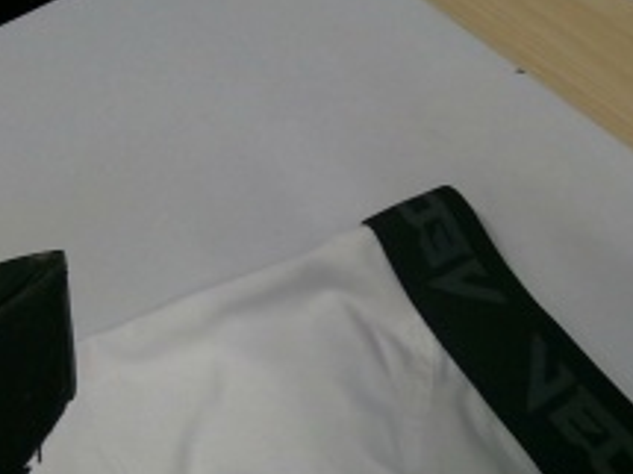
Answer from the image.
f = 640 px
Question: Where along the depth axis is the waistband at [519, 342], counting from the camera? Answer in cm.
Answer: 20.5

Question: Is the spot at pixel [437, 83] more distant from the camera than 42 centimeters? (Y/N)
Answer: N

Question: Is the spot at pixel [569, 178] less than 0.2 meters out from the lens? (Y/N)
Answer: N

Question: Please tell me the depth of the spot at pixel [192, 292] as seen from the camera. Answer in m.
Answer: 0.236

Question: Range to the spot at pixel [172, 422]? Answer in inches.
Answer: 8.2

